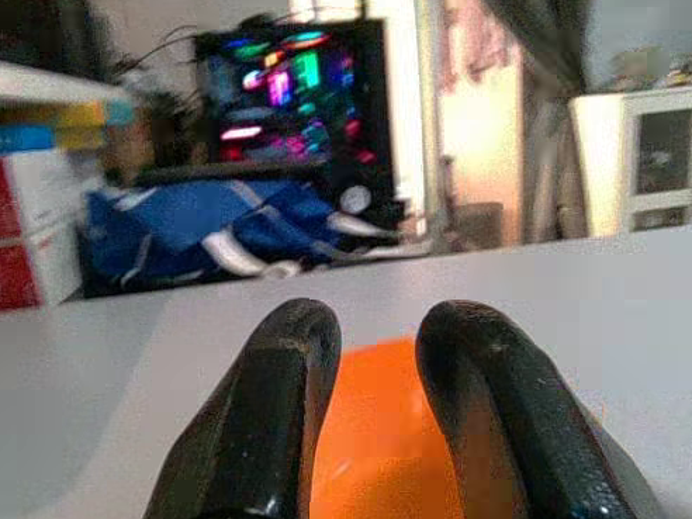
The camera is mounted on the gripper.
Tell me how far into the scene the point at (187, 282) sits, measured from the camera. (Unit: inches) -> 33.8 in
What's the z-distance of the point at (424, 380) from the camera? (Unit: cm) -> 10.2 cm
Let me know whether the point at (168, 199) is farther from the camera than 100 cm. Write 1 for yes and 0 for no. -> 0
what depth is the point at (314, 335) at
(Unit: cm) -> 8.8 cm
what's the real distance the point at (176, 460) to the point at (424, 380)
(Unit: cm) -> 4.9 cm
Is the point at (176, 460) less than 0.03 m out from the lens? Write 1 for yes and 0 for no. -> 0
